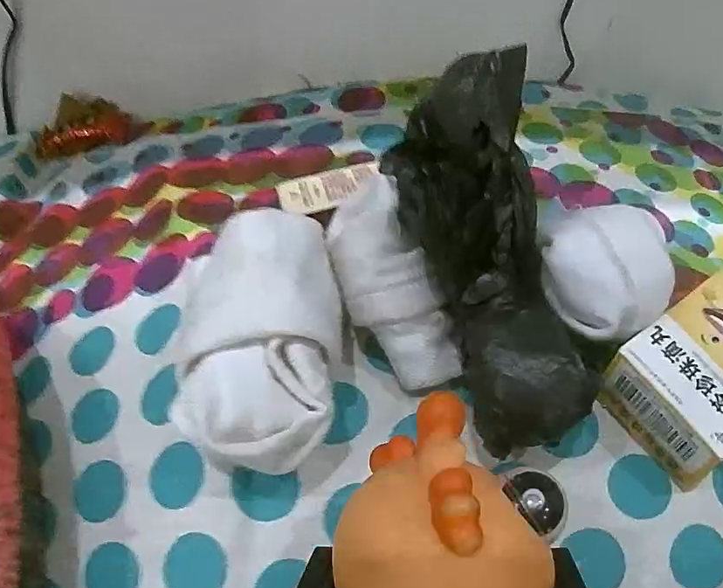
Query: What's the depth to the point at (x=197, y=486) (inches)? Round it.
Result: Approx. 7 inches.
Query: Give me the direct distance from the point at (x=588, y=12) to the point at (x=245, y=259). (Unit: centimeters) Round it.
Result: Approx. 27 centimeters.
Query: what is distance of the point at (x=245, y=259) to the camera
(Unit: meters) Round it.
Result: Approx. 0.16 meters.
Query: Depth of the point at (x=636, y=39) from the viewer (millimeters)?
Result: Approx. 291 millimeters.
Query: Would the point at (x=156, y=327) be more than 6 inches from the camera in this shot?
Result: Yes.
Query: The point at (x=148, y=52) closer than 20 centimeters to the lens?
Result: No.
